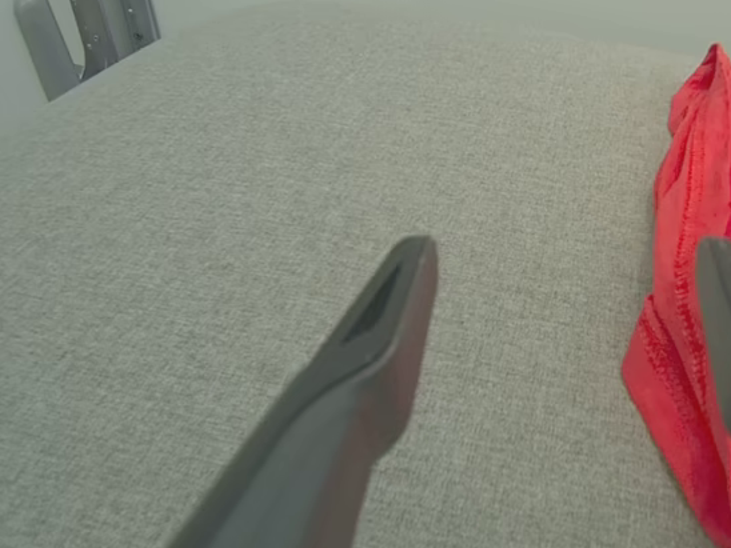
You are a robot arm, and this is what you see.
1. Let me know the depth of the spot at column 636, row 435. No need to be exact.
Approximately 19 cm.
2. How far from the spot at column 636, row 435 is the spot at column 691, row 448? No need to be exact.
My estimate is 2 cm.
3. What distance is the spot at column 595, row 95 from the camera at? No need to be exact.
The depth is 34 cm.
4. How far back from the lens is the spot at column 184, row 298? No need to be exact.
Around 25 cm.
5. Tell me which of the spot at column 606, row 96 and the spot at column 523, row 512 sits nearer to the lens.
The spot at column 523, row 512, by the look of it.
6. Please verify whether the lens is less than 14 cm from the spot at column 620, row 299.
No
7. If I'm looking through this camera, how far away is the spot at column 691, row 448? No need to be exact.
Close to 18 cm.
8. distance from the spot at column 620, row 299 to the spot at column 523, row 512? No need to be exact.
I'd say 9 cm.
